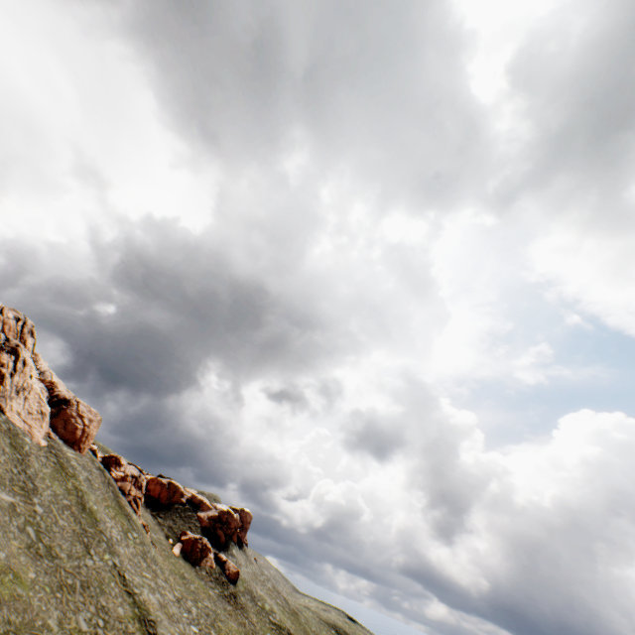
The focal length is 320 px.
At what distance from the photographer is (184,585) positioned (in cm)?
4591

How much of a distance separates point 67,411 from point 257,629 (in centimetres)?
4546

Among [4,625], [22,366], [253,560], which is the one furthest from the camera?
[253,560]

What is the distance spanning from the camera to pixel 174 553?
51.8 m

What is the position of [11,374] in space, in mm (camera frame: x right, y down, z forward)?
(-36363, 6778, 37719)

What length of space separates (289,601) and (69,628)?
6810cm

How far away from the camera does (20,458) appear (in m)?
32.0

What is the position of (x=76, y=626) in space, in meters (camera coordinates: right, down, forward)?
(-17.94, 23.04, 23.67)

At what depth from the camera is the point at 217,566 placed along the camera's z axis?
57188 millimetres

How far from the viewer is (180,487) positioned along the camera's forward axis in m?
67.4

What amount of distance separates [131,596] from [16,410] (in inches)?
978

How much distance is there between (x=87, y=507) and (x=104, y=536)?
156 inches

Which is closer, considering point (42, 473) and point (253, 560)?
point (42, 473)

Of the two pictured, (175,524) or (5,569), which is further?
(175,524)

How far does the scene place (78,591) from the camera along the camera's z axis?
26.4m

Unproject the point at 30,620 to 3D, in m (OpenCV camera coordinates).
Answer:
(-18.60, 19.63, 20.56)

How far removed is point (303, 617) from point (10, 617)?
244 feet

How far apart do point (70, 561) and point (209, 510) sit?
4425 cm

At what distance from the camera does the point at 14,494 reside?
2798 centimetres

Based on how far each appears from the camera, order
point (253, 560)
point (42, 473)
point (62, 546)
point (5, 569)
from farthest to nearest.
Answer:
point (253, 560)
point (42, 473)
point (62, 546)
point (5, 569)

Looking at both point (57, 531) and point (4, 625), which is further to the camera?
point (57, 531)

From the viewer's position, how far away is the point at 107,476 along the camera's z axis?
154 ft

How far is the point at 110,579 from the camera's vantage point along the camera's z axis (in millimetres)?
30297
